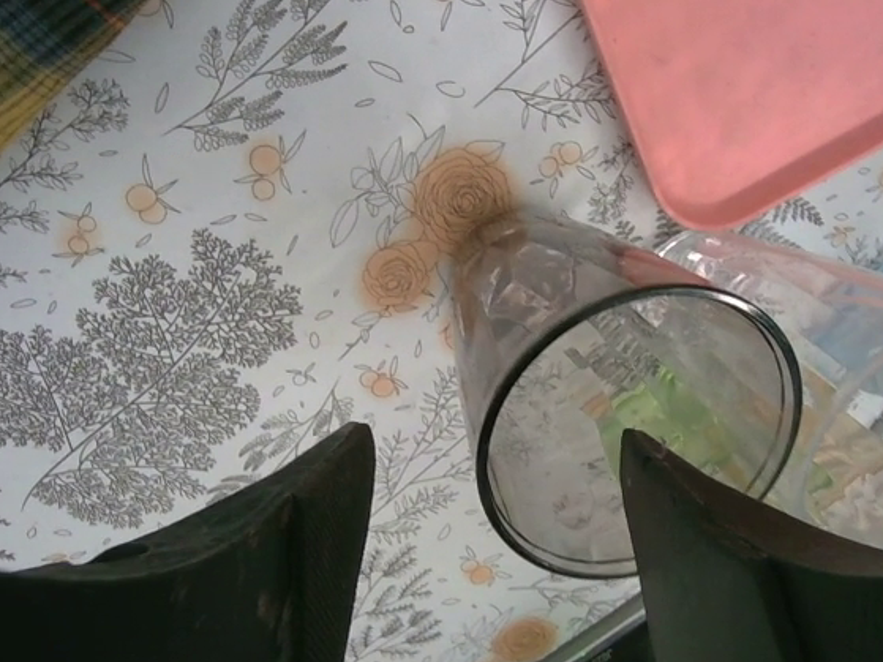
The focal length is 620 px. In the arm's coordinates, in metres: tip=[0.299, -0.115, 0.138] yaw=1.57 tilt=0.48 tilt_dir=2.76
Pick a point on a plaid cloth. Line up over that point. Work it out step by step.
Plaid cloth: at (51, 27)
Spot straight below the gripper: (440, 281)
Gap right in the picture ~ -0.112 m
Gap up in the picture ~ 0.094 m
Picture right, in the arm's axes = (cos(yaw), sin(yaw)) = (cos(1.57), sin(1.57)) = (0.001, 1.000)
Picture up, in the arm's axes = (-sin(yaw), cos(yaw)) = (-1.000, 0.001)
Move = gap right * picture right + gap up * picture up = -0.112 * (0.001, 1.000) + 0.094 * (-1.000, 0.001) = (-0.094, -0.112) m
New position = tip + move = (0.299, -0.115) + (-0.094, -0.112) = (0.205, -0.227) m
Distance to move = sqrt((-0.094)**2 + (-0.112)**2) = 0.146 m
Lined up to begin with (within 0.02 m)? 0.146 >= 0.02, so no
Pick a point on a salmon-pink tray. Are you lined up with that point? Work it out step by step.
Salmon-pink tray: at (754, 87)
Spot straight below the gripper: (440, 281)
Gap right in the picture ~ 0.133 m
Gap up in the picture ~ 0.076 m
Picture right, in the arm's axes = (cos(yaw), sin(yaw)) = (cos(1.57), sin(1.57)) = (0.001, 1.000)
Picture up, in the arm's axes = (-sin(yaw), cos(yaw)) = (-1.000, 0.001)
Move = gap right * picture right + gap up * picture up = 0.133 * (0.001, 1.000) + 0.076 * (-1.000, 0.001) = (-0.076, 0.133) m
New position = tip + move = (0.299, -0.115) + (-0.076, 0.133) = (0.223, 0.018) m
Distance to move = sqrt((-0.076)**2 + 0.133**2) = 0.153 m
Lined up (within 0.02 m)? 0.153 >= 0.02, so no
